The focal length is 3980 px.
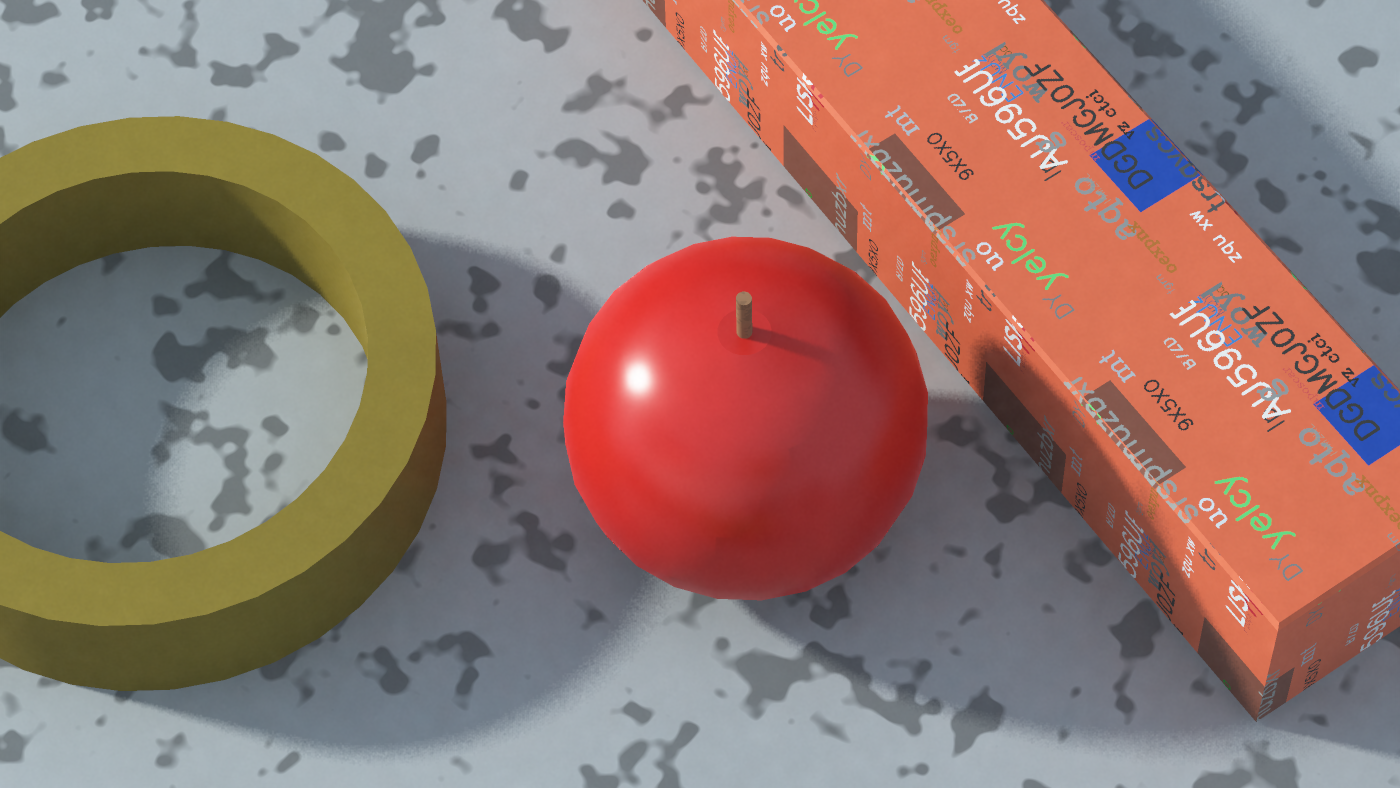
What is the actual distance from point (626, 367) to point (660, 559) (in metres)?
0.032

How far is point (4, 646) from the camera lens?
25.90 inches

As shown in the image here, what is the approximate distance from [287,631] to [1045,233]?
142 millimetres

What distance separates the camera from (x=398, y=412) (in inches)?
25.92

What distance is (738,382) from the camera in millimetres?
625

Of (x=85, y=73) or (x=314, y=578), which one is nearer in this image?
(x=314, y=578)

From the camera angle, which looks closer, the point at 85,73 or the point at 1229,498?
the point at 1229,498

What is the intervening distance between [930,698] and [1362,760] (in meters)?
0.071

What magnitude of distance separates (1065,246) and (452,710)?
0.127 metres

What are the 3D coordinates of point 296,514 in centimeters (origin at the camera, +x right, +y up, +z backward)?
(-6.6, -2.0, -64.9)

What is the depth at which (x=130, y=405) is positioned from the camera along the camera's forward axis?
27.09 inches

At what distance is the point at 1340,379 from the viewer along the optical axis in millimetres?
646

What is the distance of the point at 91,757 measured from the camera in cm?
65.5

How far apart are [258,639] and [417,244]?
0.283ft

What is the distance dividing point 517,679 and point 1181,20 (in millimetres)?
177

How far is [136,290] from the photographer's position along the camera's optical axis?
70.0cm

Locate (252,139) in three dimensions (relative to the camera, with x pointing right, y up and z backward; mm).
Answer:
(-77, 44, -686)

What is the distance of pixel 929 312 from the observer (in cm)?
68.4

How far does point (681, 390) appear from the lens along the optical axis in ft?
2.055

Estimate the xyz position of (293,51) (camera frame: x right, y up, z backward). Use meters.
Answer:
(-0.074, 0.062, -0.725)
